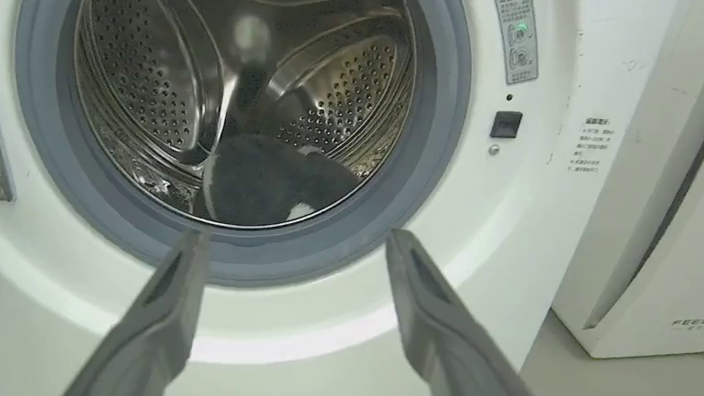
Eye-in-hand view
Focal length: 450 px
(1) depth from camera for the point at (310, 37)
I need it in centimetres. Return JSON.
Solution: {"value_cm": 68.9}
(2) Say which is more distant from the camera: the point at (364, 200) or the point at (133, 38). Return JSON.
Solution: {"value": "point at (133, 38)"}
(3) what is distance of the point at (244, 309) to the camera
I need it in centimetres. Return JSON.
Solution: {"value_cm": 43.2}
